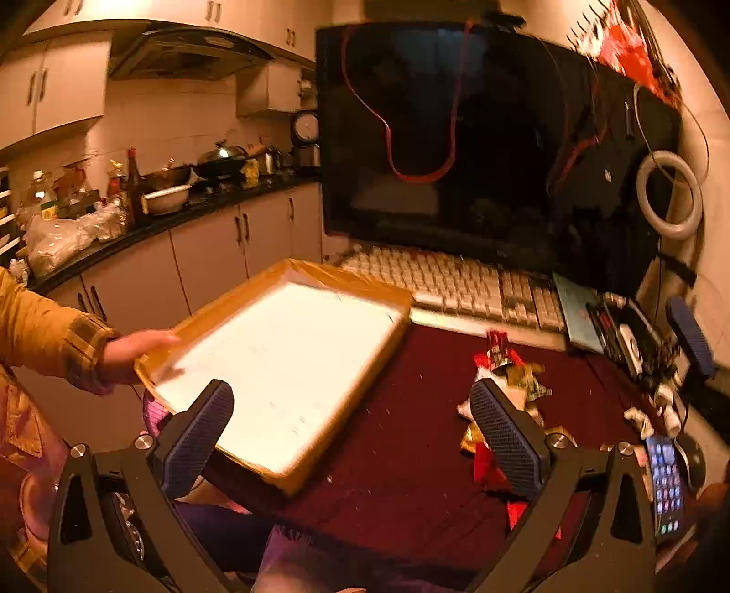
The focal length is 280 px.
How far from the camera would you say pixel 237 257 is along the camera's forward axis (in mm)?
1206

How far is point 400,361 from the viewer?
1.115 feet

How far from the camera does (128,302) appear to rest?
0.725 meters

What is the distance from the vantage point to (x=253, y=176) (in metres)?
1.445

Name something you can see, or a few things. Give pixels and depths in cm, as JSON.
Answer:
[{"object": "dark red tablecloth", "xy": [401, 456], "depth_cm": 22.7}]

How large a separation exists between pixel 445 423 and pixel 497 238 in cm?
34.8

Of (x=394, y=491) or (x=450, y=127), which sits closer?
(x=394, y=491)

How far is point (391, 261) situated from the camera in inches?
19.27

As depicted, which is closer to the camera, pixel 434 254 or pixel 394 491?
pixel 394 491

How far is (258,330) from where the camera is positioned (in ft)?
1.207

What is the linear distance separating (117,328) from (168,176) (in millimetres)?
640

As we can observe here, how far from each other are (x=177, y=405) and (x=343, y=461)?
184mm

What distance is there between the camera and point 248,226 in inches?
48.20

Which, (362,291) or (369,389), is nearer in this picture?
(369,389)

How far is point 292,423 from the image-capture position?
25.1cm

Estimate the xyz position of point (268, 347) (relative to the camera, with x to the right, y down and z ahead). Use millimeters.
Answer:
(-106, 60, 343)

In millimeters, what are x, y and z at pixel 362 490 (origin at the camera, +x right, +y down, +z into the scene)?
(9, 159, 197)

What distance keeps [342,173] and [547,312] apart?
436 millimetres
